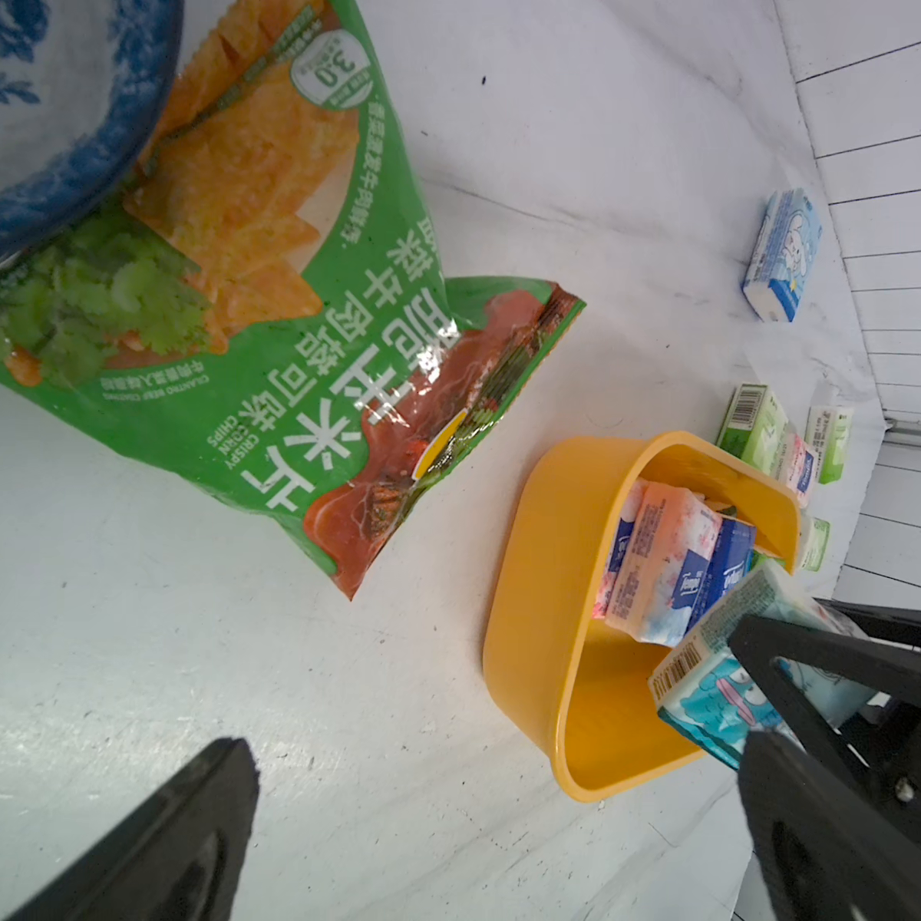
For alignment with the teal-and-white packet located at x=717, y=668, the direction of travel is right.
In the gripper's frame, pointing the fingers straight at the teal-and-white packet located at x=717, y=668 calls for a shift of 84 millimeters to the right and 58 millimeters down.
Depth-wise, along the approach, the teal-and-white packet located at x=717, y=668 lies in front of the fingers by 73 millimeters.
